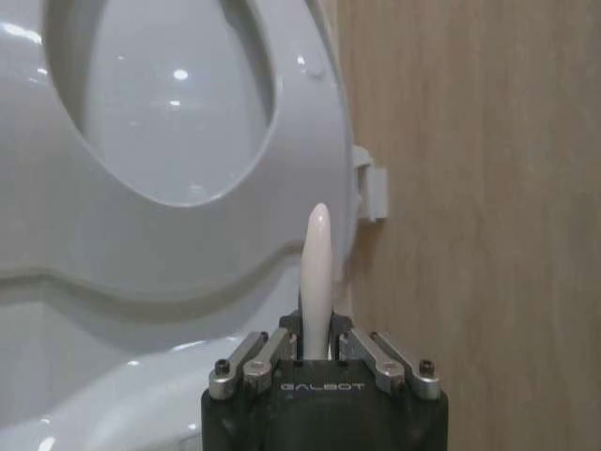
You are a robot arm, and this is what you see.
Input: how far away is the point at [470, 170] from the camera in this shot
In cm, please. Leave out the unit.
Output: 55.0
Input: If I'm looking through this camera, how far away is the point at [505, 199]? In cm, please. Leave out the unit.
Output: 50.0
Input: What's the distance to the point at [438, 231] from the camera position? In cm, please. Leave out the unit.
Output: 61.2
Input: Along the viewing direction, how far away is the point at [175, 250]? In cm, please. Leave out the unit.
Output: 29.0
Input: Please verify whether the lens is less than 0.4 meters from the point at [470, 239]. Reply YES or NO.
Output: NO
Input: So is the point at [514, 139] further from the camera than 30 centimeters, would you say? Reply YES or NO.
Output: YES
